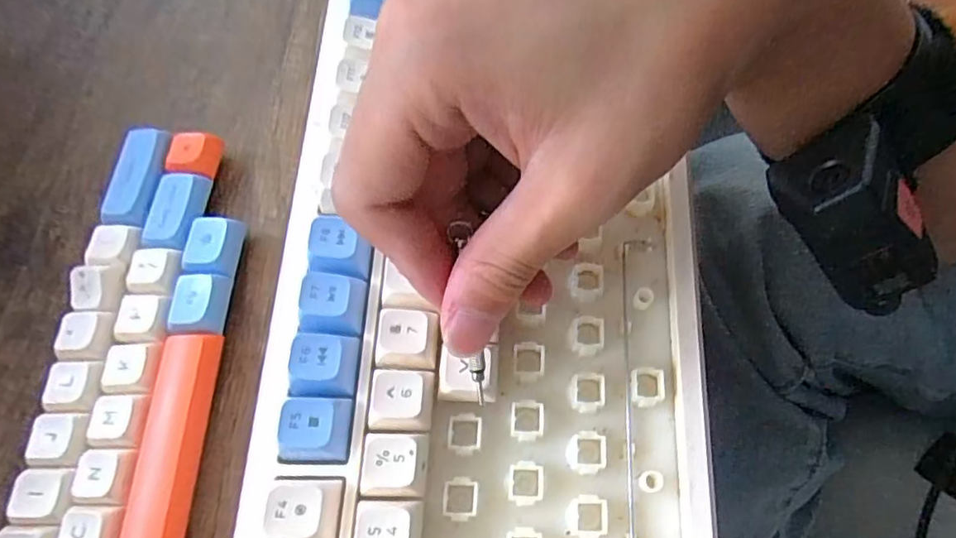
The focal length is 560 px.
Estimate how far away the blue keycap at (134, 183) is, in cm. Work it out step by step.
Endpoints: (153, 128), (118, 224)
Physical size ≈ 4.0 cm
Apparent size = √((153 - 118)² + (224 - 128)²) = 102 px
Distance = focal length · physical size / apparent size = 560 · 4.0 / 102 = 22.0 cm
